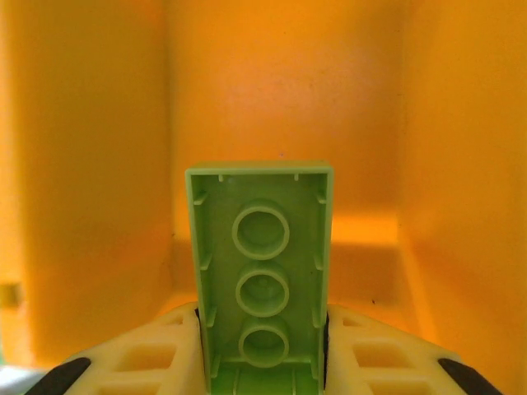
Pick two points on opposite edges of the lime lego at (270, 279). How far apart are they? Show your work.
Real size ≈ 3.1 cm
Edges: (196, 279), (327, 279)
Apparent size = 327 − 196 = 131 px
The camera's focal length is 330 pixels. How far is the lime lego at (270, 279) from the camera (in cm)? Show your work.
Distance = focal length × real size ÷ apparent size = 330 × 3.1 ÷ 131 = 7.8 cm
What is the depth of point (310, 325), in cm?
8.4
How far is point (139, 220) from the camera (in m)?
0.121
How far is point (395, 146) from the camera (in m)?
0.131
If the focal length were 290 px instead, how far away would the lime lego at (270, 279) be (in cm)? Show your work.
Distance = focal length × real size ÷ apparent size = 290 × 3.1 ÷ 131 = 6.9 cm
